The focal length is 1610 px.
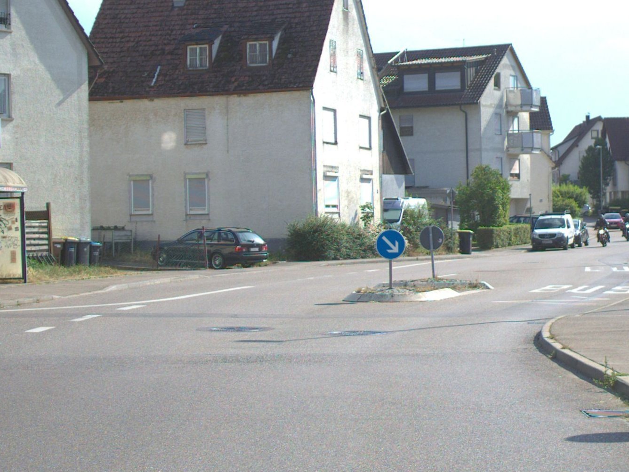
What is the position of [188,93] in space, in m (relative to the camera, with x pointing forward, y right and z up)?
(64.74, -5.07, 5.68)

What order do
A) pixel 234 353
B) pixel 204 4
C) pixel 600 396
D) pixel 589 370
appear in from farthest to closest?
pixel 204 4 → pixel 234 353 → pixel 589 370 → pixel 600 396

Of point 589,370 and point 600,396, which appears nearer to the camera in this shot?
point 600,396

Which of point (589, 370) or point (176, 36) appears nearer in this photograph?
point (589, 370)

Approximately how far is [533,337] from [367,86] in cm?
4802

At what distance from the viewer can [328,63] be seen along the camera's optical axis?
63094mm

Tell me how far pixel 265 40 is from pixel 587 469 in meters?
55.8

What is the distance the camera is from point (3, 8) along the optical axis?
48.8 m

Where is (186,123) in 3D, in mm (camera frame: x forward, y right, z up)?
(64736, -5115, 4481)

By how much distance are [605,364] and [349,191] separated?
50299 millimetres

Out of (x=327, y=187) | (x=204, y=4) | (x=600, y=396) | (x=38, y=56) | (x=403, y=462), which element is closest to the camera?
(x=403, y=462)

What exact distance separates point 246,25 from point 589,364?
167 feet

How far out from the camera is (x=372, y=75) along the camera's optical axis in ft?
226

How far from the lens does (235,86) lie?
209ft

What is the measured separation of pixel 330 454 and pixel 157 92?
55.7 m

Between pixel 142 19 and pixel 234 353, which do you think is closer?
pixel 234 353

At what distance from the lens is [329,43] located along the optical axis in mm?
63964

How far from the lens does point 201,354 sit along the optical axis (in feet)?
60.0

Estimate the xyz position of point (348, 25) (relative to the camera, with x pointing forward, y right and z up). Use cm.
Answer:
(6570, 136, 852)

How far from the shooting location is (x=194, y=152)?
6467cm

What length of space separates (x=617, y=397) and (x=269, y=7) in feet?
178

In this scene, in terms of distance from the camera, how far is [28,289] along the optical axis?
3151cm

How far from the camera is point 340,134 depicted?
64.5 metres
